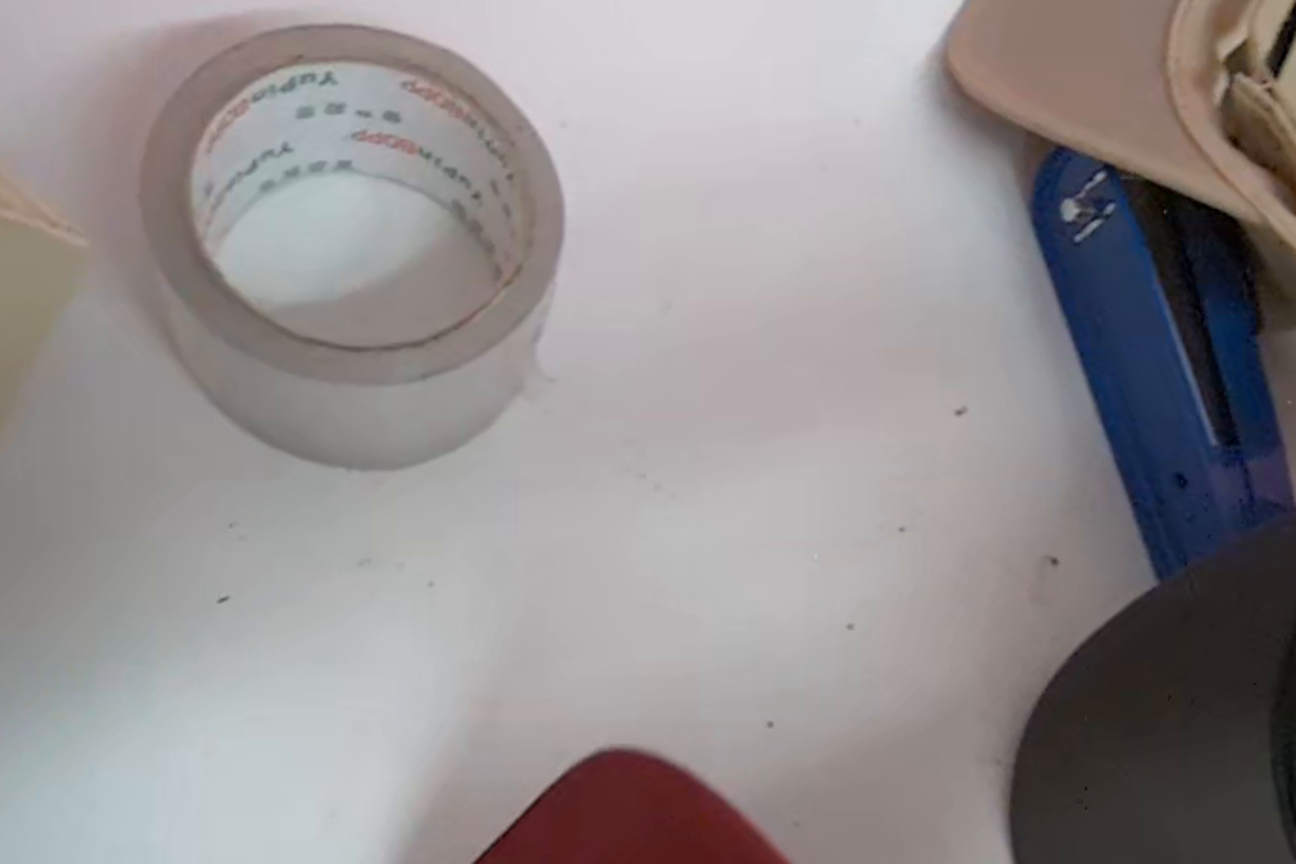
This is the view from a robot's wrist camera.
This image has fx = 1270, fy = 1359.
1. Is the tape roll seen at (326, 379) thinner than 20 centimeters in width? Answer yes or no.
Yes.
2. For the tape roll seen at (326, 379) to end up horizontally centred in the image, which way sideways does it need to move?
Right.
